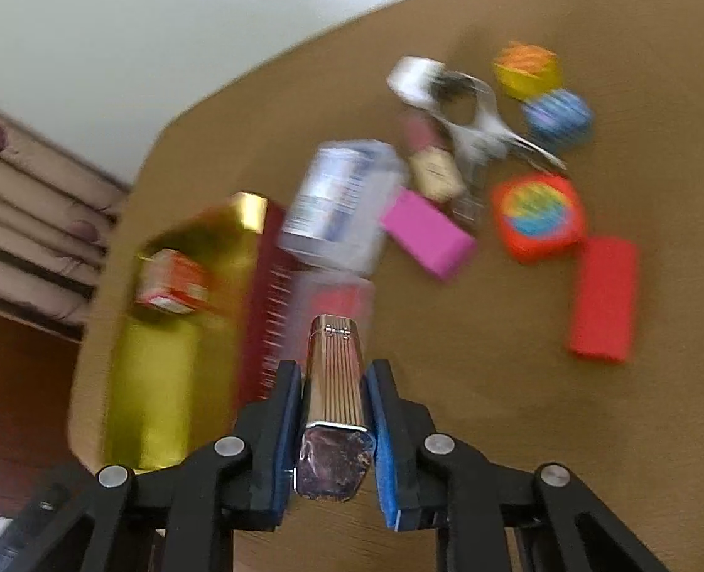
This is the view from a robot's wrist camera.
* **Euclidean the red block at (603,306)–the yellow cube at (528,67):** 15.1 centimetres.
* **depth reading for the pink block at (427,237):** 21.9 centimetres.
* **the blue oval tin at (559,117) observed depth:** 18.3 centimetres.
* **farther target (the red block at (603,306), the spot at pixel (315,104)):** The spot at pixel (315,104).
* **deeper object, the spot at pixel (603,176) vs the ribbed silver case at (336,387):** The spot at pixel (603,176).
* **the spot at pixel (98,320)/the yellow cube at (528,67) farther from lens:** The spot at pixel (98,320).
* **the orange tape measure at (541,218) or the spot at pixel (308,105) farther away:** The spot at pixel (308,105).
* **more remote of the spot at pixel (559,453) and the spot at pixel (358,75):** The spot at pixel (358,75).
